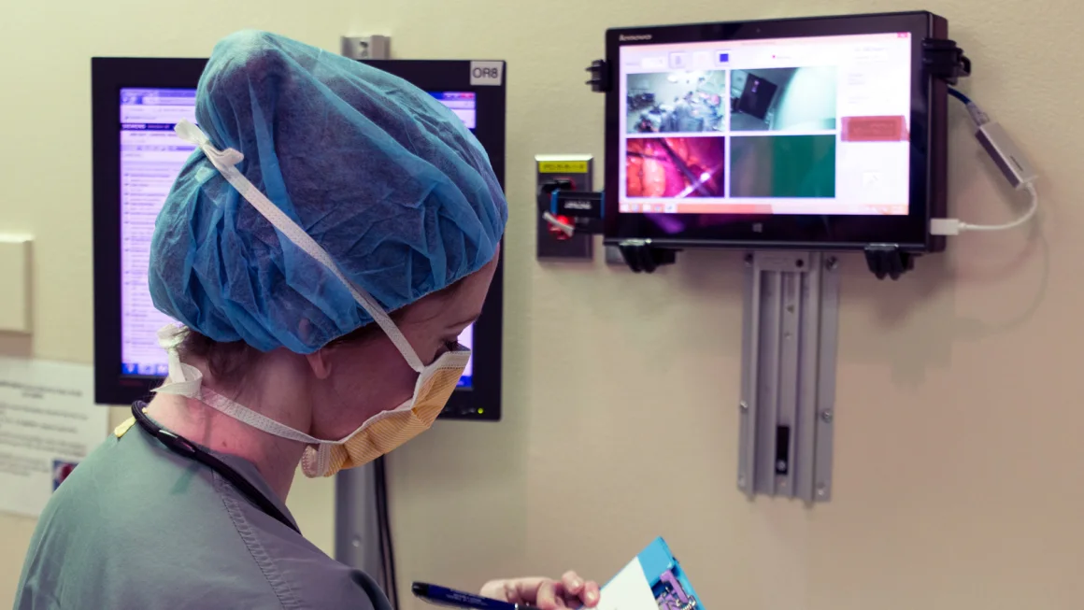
Is the gap between the camera and the siemens monitor near 149,181 smaller than 200 centimeters? Reply YES or NO.
Answer: YES.
How long would a straight line from the siemens monitor near 149,181 to the blue surgical cap near 327,188 be, in cm? A rough figure will do.
Answer: 54
How far away does pixel 494,500 sit from the point where this was shot, in cm? A rough figure will do.
Answer: 151
What distance separates the blue surgical cap near 327,188 from the camera, in cm? A rough figure will do.
Answer: 96
Estimate the depth separation of pixel 843,69 relative to pixel 280,119. Answer in cm. A rough figure will do.
Answer: 32
